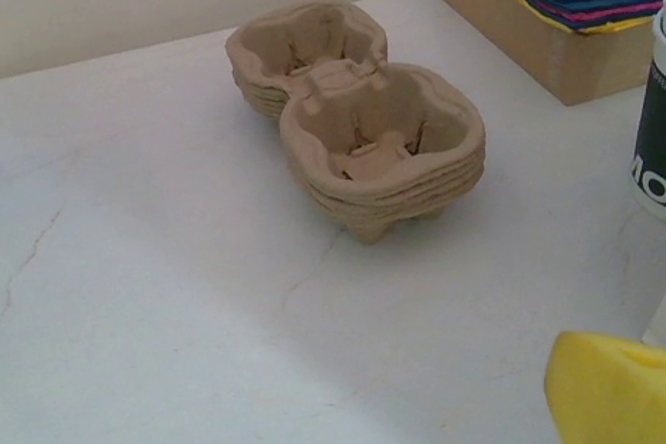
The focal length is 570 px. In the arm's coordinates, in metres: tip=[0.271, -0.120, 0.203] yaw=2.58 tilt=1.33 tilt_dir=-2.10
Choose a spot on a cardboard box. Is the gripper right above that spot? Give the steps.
Cardboard box: pixel (583, 68)
Where the gripper would land: below the image
Offset right in the image ~ 0.204 m
Offset up in the image ~ 0.286 m
Image right, in the arm's axes = (cos(yaw), sin(yaw)) = (cos(2.58), sin(2.58)) = (-0.846, 0.533)
Image up, in the arm's axes = (-sin(yaw), cos(yaw)) = (-0.533, -0.846)
Move = offset right * image right + offset up * image up = 0.204 * (-0.846, 0.533) + 0.286 * (-0.533, -0.846) = (-0.325, -0.133) m
Target = tip + move = (0.271, -0.120) + (-0.325, -0.133) = (-0.054, -0.253) m
Length of the move = sqrt((-0.325)**2 + (-0.133)**2) = 0.351 m
Lined up (within 0.02 m)? 0.351 >= 0.02, so no
